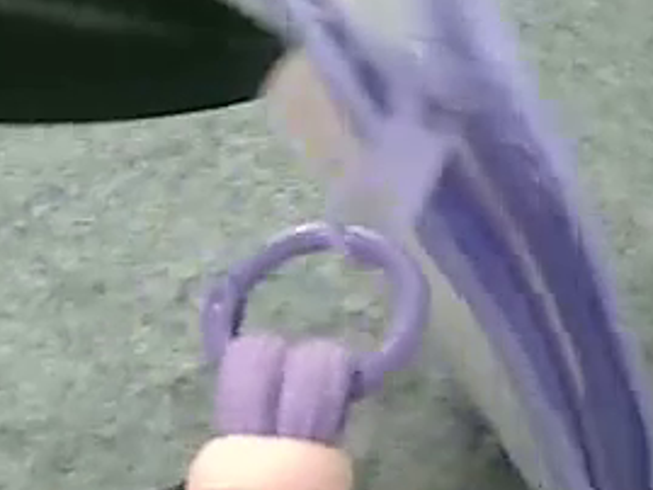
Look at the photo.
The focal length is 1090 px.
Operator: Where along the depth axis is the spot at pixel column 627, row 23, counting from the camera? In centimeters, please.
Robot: 43.3
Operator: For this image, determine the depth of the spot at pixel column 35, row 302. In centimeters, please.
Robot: 34.8
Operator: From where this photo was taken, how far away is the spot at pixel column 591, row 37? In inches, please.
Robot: 16.8
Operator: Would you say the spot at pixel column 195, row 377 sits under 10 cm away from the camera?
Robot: No
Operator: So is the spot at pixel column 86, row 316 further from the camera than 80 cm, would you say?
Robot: No
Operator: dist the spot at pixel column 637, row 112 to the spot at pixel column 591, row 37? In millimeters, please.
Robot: 43
